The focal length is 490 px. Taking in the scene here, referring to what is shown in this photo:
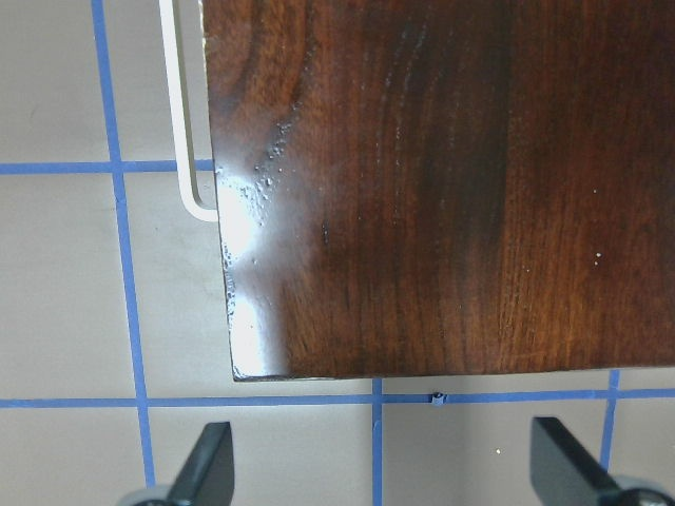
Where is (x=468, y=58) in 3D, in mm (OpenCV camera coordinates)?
(60, -93, 230)

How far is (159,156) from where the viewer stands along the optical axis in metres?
0.448

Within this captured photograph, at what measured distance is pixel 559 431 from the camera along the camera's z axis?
13.2 cm

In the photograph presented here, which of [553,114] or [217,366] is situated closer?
[553,114]

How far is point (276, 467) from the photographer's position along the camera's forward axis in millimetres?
516

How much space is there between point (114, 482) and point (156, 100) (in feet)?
1.304

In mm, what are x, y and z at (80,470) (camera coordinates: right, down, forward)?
(-276, 229, 518)

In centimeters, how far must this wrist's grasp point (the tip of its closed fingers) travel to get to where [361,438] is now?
37.1

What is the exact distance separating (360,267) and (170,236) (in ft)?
0.897

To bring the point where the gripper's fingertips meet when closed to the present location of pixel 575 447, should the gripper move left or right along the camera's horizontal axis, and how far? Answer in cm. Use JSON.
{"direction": "right", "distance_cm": 4.7}

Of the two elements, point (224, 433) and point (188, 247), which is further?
point (188, 247)

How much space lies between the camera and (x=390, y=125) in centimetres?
23.7

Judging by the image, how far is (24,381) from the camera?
1.626 feet

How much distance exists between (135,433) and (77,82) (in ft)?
1.143

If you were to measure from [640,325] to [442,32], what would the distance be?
0.597 feet

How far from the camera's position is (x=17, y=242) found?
0.466m

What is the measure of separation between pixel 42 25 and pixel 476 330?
44.2 cm

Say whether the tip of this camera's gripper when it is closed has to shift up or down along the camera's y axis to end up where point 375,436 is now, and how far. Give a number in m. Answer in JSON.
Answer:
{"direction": "down", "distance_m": 0.131}

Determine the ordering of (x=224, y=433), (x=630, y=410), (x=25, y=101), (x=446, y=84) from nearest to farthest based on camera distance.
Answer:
(x=224, y=433) → (x=446, y=84) → (x=25, y=101) → (x=630, y=410)

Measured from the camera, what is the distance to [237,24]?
227 millimetres

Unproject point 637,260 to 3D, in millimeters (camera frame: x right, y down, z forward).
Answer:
(153, 3, 251)

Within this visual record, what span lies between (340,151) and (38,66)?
0.350m

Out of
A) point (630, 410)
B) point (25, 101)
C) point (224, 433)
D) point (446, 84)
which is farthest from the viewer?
point (630, 410)

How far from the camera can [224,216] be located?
0.809 feet

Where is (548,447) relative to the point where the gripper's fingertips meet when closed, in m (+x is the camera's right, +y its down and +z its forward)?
(0.044, -0.005, -0.028)

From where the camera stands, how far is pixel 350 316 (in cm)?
25.8

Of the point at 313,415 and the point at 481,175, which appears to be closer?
the point at 481,175
